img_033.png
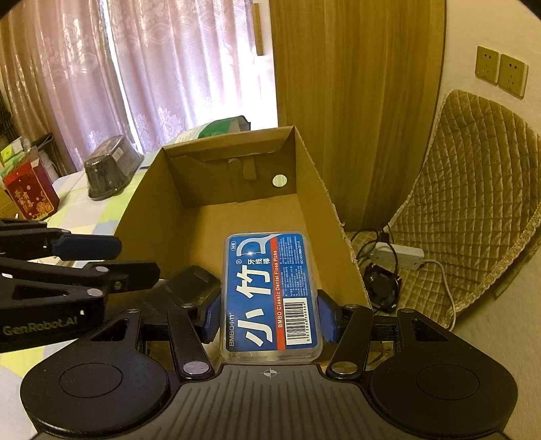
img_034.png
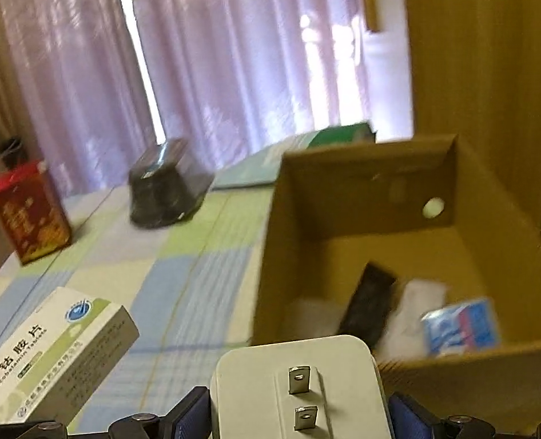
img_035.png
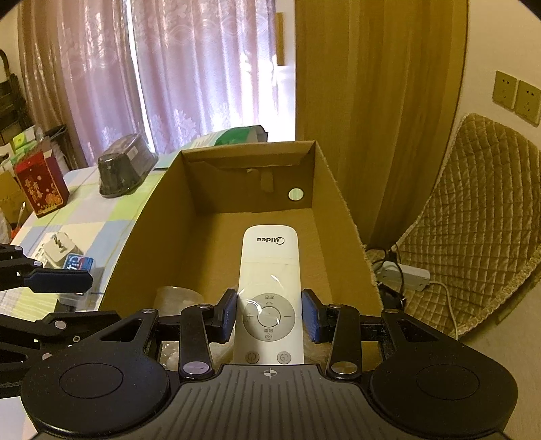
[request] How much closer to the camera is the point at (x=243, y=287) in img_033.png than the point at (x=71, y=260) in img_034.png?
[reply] 52.8 cm
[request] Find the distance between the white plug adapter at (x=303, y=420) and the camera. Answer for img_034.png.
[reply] 10.5 cm
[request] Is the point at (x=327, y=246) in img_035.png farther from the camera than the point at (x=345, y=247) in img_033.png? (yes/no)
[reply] yes
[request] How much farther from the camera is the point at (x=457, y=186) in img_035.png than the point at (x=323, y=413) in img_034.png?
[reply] 42.0 cm
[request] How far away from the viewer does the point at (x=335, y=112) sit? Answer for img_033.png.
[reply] 60.7 cm
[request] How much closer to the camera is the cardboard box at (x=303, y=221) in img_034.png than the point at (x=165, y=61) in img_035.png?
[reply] 55.8 cm
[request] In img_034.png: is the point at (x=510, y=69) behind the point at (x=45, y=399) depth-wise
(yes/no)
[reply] yes
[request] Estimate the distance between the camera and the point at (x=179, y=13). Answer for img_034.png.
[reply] 145.0 cm
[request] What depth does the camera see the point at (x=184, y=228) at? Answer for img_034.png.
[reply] 66.1 cm
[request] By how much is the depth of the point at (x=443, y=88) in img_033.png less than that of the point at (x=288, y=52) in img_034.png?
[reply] 96.3 cm
